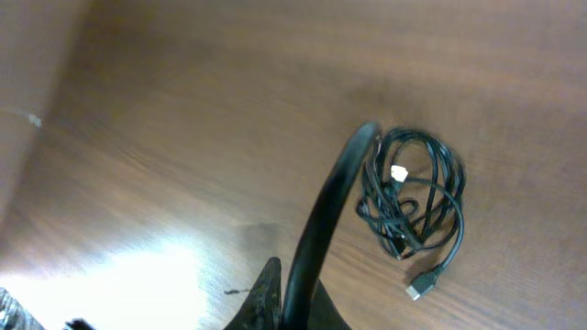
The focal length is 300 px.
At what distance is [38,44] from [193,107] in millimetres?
459

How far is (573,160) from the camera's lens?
1.071ft

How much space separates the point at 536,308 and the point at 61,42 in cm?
101.4

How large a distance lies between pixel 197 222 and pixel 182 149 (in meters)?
0.134

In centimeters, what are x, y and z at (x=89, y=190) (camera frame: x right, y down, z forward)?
(-41.7, 5.5, 61.1)

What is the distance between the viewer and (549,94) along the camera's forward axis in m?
0.345

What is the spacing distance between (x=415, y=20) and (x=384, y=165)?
0.211m

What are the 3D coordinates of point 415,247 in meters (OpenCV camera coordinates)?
(0.154, 0.104, 0.365)

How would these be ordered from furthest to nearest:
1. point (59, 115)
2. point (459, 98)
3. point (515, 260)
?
1. point (59, 115)
2. point (459, 98)
3. point (515, 260)

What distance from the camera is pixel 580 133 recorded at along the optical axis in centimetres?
32.8

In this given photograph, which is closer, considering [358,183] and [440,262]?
[440,262]

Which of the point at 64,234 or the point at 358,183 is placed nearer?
the point at 358,183

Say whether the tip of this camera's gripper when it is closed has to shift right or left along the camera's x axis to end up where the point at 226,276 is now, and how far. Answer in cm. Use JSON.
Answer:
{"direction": "left", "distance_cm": 10.1}

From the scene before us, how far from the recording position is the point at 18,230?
0.676 meters

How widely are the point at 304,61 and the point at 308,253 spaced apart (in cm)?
43.2

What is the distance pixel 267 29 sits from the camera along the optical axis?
20.12 inches

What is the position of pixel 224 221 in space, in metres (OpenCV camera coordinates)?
(-0.107, 0.093, 0.480)

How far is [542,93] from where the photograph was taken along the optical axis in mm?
348

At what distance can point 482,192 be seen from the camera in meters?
0.354

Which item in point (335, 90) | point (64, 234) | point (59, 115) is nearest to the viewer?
point (335, 90)

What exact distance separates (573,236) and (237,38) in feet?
1.794

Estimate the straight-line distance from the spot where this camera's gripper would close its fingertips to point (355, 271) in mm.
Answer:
329

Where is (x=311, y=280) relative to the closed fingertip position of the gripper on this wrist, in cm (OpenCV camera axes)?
(0.6, -0.4, -1.6)

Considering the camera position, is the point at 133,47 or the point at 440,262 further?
the point at 133,47

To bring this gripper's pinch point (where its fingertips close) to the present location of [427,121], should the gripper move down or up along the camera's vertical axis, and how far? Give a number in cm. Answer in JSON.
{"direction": "up", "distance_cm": 9.1}

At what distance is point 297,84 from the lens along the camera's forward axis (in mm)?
471

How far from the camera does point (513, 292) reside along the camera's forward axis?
0.327 m
